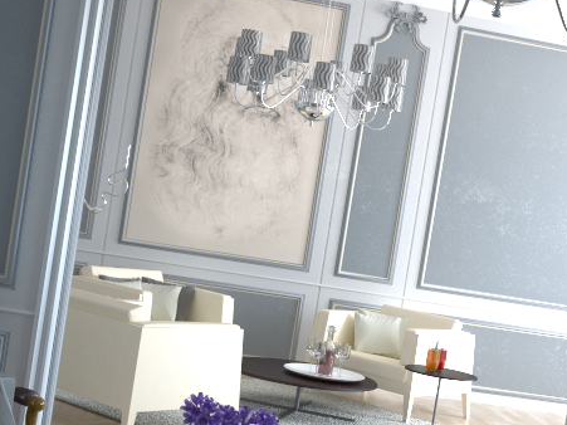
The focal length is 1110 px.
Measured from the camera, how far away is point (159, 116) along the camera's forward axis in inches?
298

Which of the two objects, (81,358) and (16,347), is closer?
(16,347)

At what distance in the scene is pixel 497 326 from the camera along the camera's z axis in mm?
7744

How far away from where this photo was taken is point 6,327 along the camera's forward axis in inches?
154

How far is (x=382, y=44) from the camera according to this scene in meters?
7.67

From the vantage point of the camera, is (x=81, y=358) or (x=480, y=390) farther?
(x=480, y=390)

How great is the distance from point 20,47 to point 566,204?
4854mm

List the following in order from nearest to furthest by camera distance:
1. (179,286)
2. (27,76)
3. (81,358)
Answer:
(27,76), (81,358), (179,286)

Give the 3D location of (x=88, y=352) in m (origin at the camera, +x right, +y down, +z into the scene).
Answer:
(-0.88, 0.64, 5.15)

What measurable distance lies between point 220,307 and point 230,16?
200cm

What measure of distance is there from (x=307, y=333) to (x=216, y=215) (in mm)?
1018

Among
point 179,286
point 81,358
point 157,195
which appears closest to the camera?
point 81,358

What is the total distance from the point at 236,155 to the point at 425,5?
165 cm

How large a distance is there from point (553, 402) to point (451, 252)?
1323 mm

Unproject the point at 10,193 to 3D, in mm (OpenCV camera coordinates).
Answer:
(-927, -64, 3914)

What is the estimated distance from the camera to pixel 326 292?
7.67m

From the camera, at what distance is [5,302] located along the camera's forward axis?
392 centimetres

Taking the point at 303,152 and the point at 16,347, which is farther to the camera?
the point at 303,152

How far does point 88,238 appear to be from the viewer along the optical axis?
24.7ft

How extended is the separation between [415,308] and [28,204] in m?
4.25

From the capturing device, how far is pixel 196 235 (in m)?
7.60

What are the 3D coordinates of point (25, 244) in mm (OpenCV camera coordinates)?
(-881, 113, 3921)

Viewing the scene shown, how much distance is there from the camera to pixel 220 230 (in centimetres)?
761
